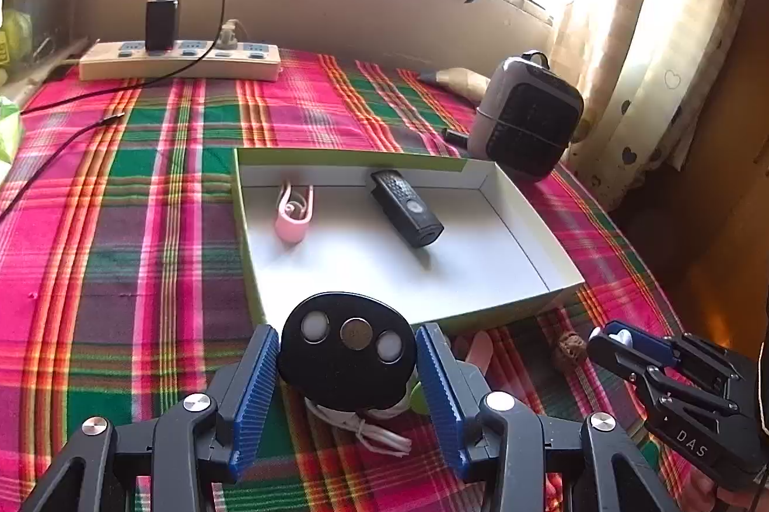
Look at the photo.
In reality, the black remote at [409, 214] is 2.8cm wide.
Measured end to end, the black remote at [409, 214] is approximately 6.7cm.
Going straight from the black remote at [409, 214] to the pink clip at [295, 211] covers 7.8cm.
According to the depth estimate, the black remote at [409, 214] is 24.6cm from the camera.
